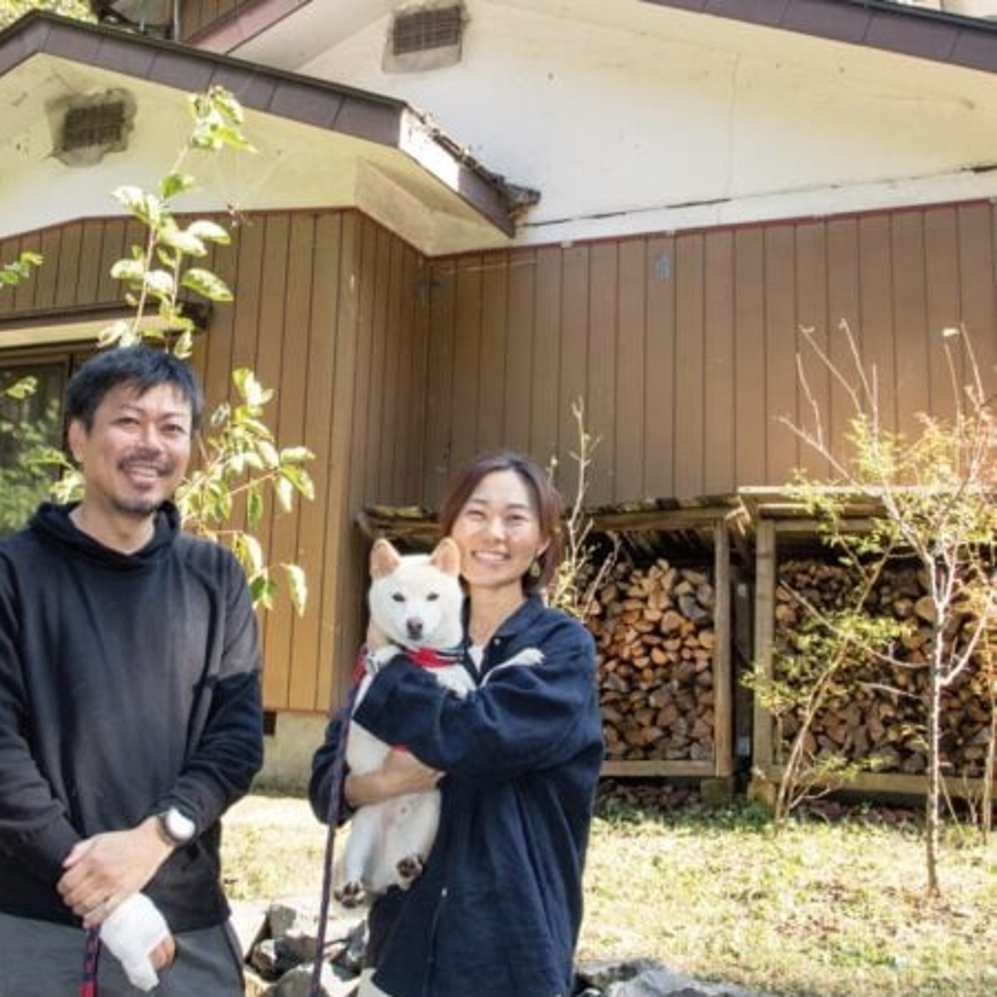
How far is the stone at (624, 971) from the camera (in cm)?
298.2
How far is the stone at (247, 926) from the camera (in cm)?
341.4
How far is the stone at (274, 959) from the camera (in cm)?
329.3
